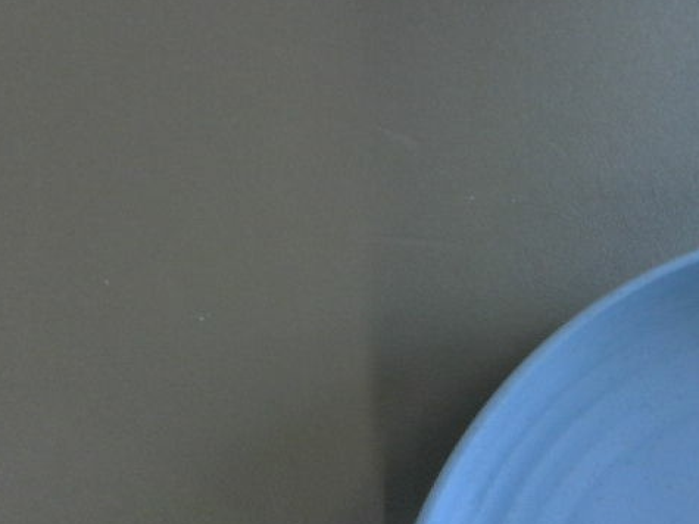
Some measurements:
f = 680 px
* **camera depth of point x=459, y=190:** 18 centimeters
* **point x=627, y=451 camera depth:** 18 centimeters
* **depth at point x=465, y=114:** 18 centimeters
* **depth of point x=670, y=436:** 18 centimeters
* **true distance point x=89, y=358 to point x=459, y=190:** 10 centimeters
* **point x=512, y=370 camera range:** 18 centimeters
* **point x=89, y=358 z-depth:** 17 centimeters
